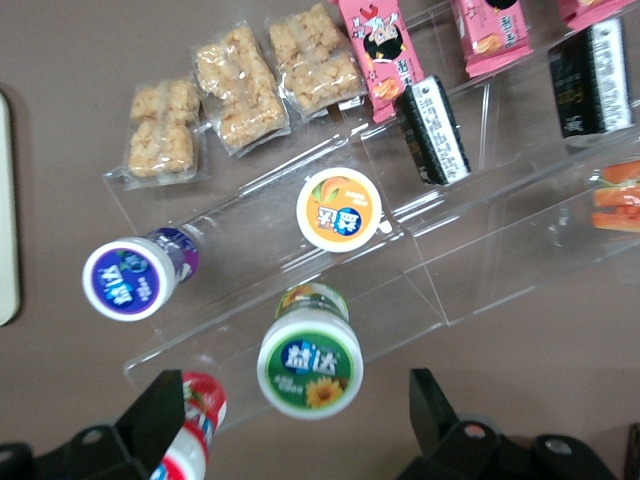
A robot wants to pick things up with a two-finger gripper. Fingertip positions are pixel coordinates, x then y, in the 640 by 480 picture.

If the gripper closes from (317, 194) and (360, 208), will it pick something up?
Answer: No

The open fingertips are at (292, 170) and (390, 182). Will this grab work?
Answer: Yes

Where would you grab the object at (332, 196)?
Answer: [[281, 201], [393, 206]]

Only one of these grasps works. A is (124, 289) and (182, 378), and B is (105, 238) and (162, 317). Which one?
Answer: B

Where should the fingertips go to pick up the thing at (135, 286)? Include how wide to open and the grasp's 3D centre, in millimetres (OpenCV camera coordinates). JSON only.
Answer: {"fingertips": [[118, 225], [170, 316]], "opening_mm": 76, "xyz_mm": [-131, 23, 280]}

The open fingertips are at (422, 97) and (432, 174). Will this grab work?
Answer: No

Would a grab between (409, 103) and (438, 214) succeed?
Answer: No

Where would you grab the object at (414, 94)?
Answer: [[395, 150], [459, 123]]

